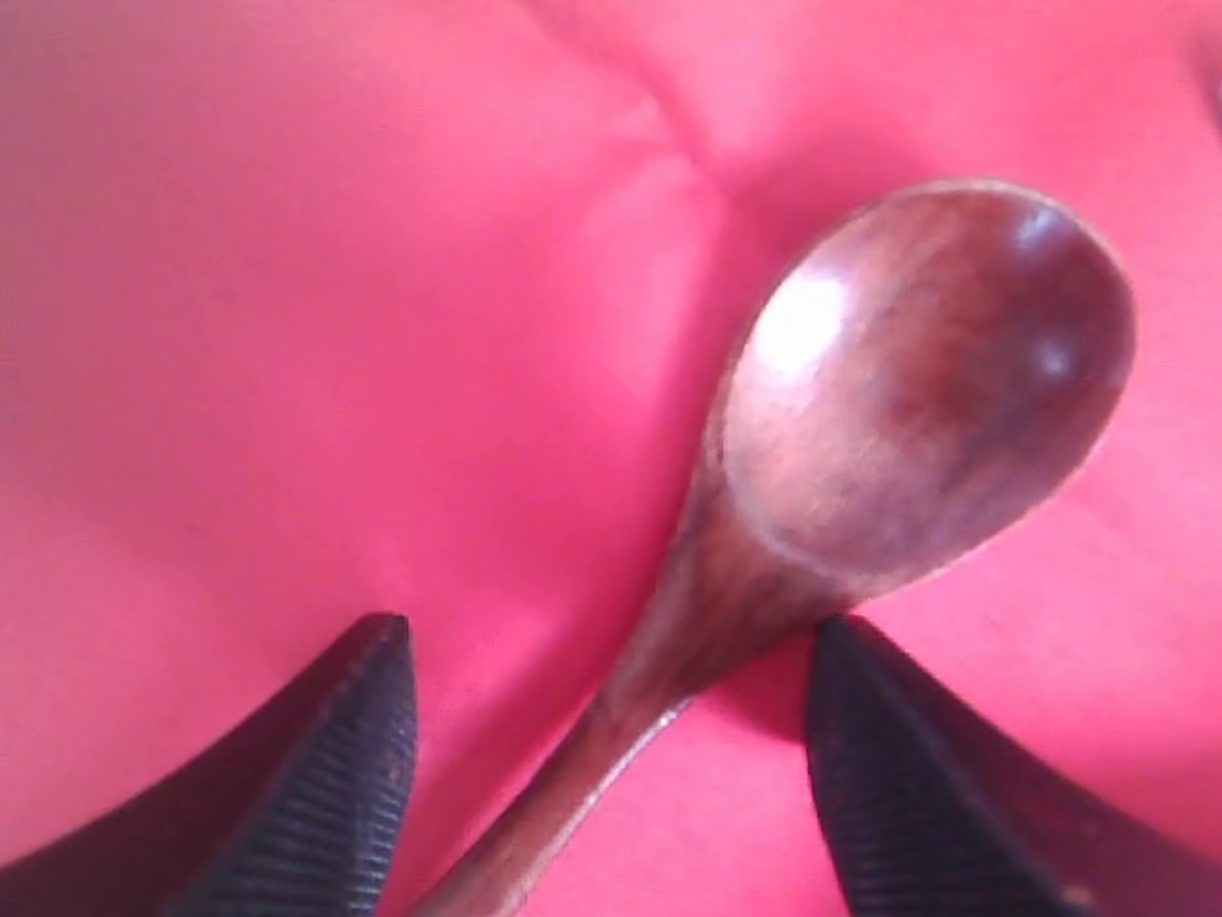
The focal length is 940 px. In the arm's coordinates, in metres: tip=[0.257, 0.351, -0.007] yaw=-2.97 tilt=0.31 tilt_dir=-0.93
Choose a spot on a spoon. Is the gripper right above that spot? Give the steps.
Spoon: at (919, 400)
Spot straight below the gripper: (619, 687)
Gap right in the image ≈ 0.036 m
Gap up in the image ≈ 0.037 m
Image right, in the arm's axes = (cos(yaw), sin(yaw)) = (cos(-2.97), sin(-2.97)) = (-0.985, -0.171)
Image up, in the arm's axes = (-sin(yaw), cos(yaw)) = (0.171, -0.985)
Move = gap right × image right + gap up × image up = 0.036 × (-0.985, -0.171) + 0.037 × (0.171, -0.985) = (-0.029, -0.043) m
Goal = tip + move = (0.257, 0.351) + (-0.029, -0.043) = (0.228, 0.308) m
Length of the move = √((-0.029)² + (-0.043)²) = 0.052 m
Lined up (within 0.02 m)? 0.052 ≥ 0.02, so no
